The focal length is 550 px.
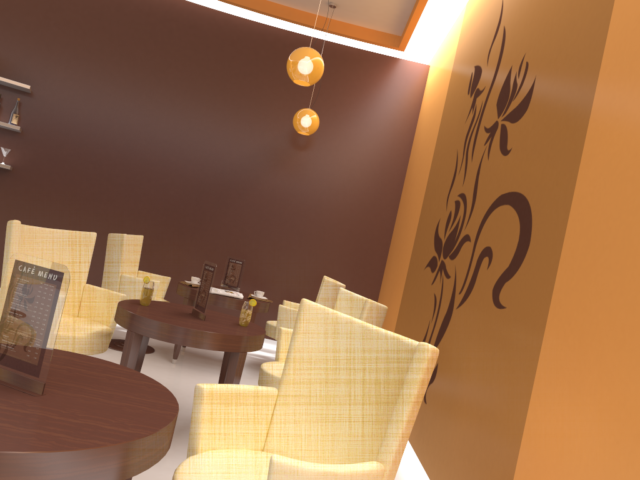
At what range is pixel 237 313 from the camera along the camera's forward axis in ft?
21.8

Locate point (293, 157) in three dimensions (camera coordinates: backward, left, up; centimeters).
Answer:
(-672, 32, 100)

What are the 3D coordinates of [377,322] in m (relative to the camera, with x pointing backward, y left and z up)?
(-3.21, -0.33, -0.48)

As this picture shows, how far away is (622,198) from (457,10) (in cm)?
430

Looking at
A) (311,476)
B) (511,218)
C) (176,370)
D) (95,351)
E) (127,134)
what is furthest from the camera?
(127,134)

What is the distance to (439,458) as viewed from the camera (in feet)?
9.95

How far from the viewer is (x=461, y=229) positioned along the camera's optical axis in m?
3.65

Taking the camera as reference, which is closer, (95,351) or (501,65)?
(95,351)

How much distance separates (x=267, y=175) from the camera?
22.0ft

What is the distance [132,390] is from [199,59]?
5.65 metres

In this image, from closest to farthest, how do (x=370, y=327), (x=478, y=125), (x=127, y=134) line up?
(x=370, y=327), (x=478, y=125), (x=127, y=134)

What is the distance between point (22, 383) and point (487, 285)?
2203 mm

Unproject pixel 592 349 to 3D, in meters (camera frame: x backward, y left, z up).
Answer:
(-1.76, -0.87, -0.35)

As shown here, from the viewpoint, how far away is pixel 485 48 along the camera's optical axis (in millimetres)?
4140

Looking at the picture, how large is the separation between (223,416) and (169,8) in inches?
229

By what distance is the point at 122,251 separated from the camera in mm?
4758

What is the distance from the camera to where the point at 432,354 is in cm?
150

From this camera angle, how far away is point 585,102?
2.22 metres

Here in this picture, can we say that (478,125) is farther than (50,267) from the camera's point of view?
Yes

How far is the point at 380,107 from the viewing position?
6.79m

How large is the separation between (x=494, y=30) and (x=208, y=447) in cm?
345

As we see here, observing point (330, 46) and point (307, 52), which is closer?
point (307, 52)

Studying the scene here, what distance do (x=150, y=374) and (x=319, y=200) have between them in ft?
10.3
